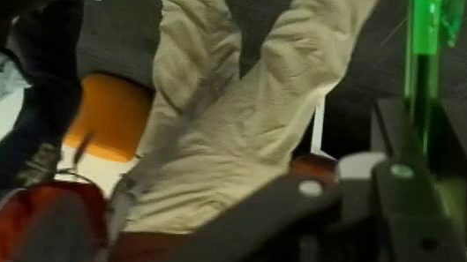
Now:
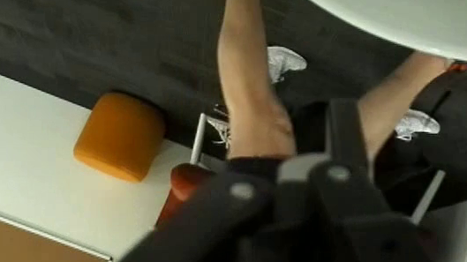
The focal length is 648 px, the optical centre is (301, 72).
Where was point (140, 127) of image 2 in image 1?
[125, 106]
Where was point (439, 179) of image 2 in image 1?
hidden
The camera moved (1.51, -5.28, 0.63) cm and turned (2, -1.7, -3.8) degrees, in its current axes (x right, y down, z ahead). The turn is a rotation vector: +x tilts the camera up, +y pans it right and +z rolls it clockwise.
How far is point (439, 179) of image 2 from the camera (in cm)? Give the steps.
Match in image 1: hidden, so can't triangulate
Depth by eye ≈ 365.7 cm
